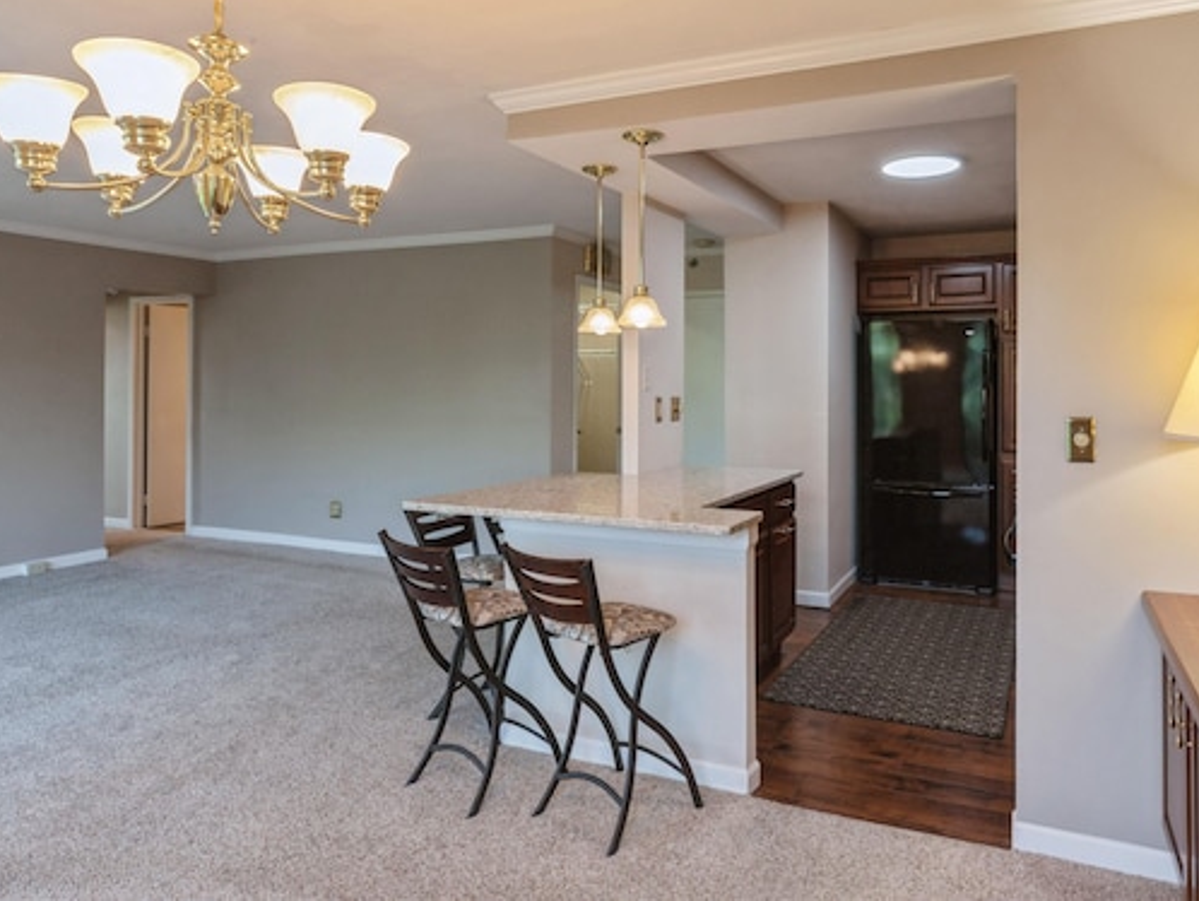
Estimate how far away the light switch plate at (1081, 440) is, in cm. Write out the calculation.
Edges: (1081, 416), (1081, 463)
Real size ≈ 12.8 cm
Size in pixels = 463 - 416 = 47 px
Focal length ≈ 840 px
Distance from the camera = focal length · real size / size in pixels = 840 · 12.8 / 47 = 228.8 cm
